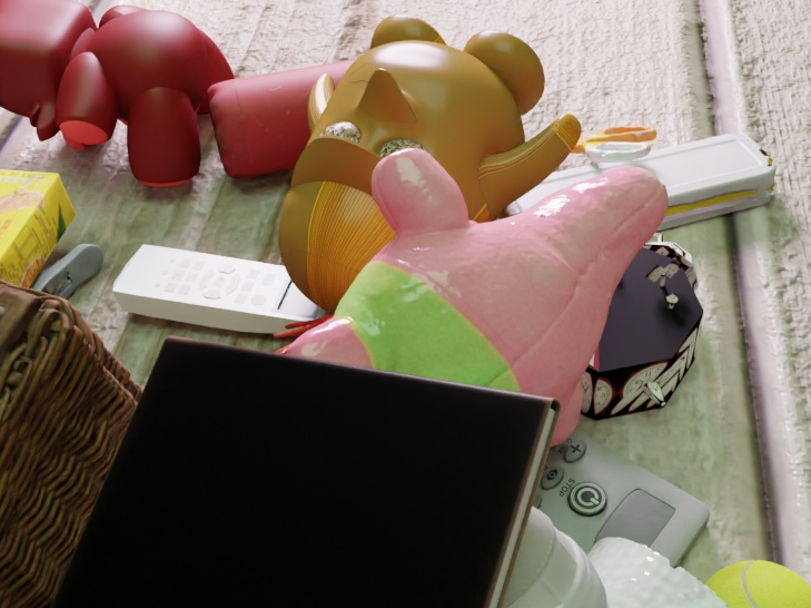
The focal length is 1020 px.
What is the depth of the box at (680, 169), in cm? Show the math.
Endpoints: (511, 215), (770, 158)
Physical size ≈ 19.3 cm
Size in the image = √((770 − 511)² + (215 − 158)²) = 265 px
Depth = focal length × physical size ÷ size in the image = 1020 × 19.3 ÷ 265 = 74.3 cm
